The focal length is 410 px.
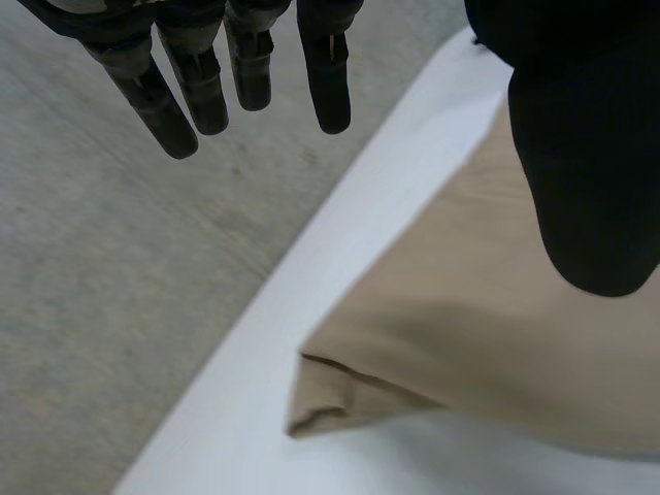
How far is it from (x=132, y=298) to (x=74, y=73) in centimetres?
28.0

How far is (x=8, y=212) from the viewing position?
0.444 m

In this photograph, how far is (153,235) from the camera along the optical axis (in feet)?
1.732

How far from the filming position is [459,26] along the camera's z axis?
83.9 cm

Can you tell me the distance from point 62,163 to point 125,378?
10.79 inches

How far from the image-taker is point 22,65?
453mm

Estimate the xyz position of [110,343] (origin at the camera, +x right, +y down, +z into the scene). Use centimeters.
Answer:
(-27.5, 11.6, 50.2)

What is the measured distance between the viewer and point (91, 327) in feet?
1.609

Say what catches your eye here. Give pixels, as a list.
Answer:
- cloth (485, 330)

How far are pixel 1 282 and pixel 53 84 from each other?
234 mm

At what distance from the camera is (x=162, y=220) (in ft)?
1.753

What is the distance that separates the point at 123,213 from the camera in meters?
0.507

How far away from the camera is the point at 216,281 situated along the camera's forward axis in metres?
0.574

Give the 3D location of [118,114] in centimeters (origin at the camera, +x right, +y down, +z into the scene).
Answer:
(-26.6, -17.0, 50.2)

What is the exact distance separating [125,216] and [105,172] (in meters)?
0.057
